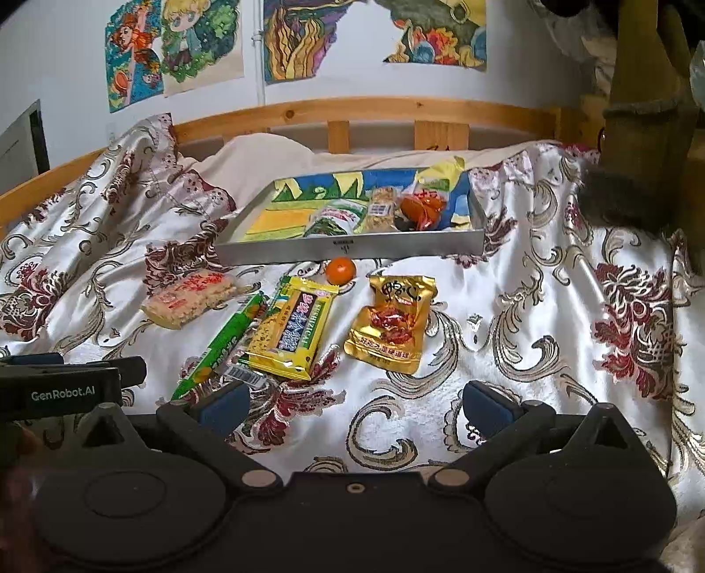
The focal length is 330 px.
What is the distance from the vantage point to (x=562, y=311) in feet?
0.899

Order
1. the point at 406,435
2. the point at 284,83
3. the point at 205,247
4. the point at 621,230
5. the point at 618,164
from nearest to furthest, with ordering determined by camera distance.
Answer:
the point at 406,435
the point at 618,164
the point at 621,230
the point at 205,247
the point at 284,83

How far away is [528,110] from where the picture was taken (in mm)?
557

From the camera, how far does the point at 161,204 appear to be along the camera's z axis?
0.511 meters

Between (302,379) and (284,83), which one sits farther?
(284,83)

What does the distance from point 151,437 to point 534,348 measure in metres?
0.271

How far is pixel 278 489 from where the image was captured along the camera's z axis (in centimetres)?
5.3

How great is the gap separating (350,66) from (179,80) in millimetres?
471

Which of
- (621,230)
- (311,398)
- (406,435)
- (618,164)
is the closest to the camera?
(406,435)

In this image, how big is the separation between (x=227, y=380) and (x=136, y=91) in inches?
38.16

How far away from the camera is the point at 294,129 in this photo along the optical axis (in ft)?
2.169

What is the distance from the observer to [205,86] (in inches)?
25.81

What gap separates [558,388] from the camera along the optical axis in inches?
8.33

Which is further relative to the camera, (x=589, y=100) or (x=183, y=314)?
(x=589, y=100)

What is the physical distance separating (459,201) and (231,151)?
1.594 ft

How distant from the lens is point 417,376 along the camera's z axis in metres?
0.247

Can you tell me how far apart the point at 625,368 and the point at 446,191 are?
1.052ft

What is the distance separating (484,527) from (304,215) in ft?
1.725

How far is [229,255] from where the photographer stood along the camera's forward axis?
42.3cm

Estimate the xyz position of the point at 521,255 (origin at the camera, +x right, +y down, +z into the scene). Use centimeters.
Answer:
(19.0, -5.6, 34.3)

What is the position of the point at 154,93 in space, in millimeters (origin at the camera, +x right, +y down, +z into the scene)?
(-576, -602, 661)

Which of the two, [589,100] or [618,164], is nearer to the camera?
[618,164]

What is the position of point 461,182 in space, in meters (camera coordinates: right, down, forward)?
(0.167, -0.195, 0.484)
